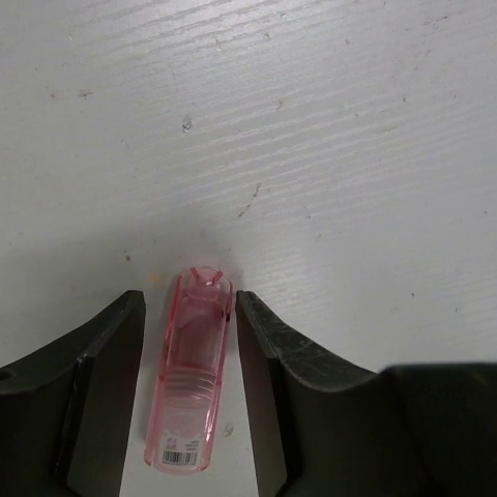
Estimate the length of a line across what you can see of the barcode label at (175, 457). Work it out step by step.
True size ≈ 1.3 cm
Edge pixels: (162, 457), (195, 459)
Apparent size = sqrt((195 - 162)^2 + (459 - 457)^2) = 33 px
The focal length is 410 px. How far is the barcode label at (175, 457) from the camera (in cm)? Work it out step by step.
Distance = focal length * true size / apparent size = 410 * 1.3 / 33 = 16.2 cm
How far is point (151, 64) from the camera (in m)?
0.131
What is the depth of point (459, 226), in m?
0.153
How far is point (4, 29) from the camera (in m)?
0.125
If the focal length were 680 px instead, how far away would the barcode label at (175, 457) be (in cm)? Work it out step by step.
Distance = focal length * true size / apparent size = 680 * 1.3 / 33 = 26.8 cm
